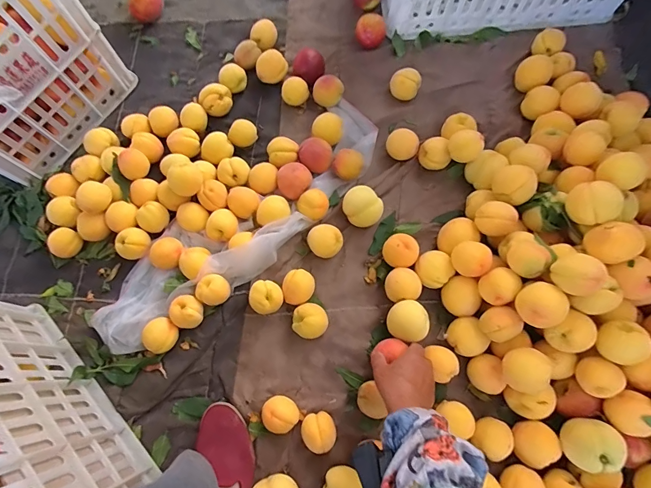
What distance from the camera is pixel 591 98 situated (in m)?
0.690

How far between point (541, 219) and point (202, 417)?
635mm

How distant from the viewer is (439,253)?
0.624 m

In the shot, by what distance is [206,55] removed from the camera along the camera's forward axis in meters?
0.817

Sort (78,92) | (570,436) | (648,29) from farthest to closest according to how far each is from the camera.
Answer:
(648,29)
(78,92)
(570,436)

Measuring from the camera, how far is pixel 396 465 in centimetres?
35.4

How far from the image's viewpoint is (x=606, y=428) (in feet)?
1.704

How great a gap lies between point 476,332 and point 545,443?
17.8 centimetres

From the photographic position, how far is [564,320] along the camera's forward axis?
0.541 m

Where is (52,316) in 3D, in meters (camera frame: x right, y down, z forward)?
(-0.502, 0.133, 0.626)

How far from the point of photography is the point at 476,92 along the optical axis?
0.778 meters

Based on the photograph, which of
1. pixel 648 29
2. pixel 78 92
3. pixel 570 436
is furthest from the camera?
pixel 648 29

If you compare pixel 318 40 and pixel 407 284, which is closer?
pixel 407 284

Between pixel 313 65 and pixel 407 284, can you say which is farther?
pixel 313 65

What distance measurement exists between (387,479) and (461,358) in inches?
11.88

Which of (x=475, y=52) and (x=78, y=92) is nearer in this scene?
(x=78, y=92)

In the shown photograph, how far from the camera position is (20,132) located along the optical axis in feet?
2.103

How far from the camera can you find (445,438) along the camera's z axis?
1.173 ft

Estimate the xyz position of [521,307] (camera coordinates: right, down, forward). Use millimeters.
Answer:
(279, 91, 536)

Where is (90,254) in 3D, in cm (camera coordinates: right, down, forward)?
(-45.4, 2.1, 66.7)

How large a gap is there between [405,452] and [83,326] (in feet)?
1.916

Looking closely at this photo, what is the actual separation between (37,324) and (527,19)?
1131 millimetres

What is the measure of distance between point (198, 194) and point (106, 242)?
20.6 cm
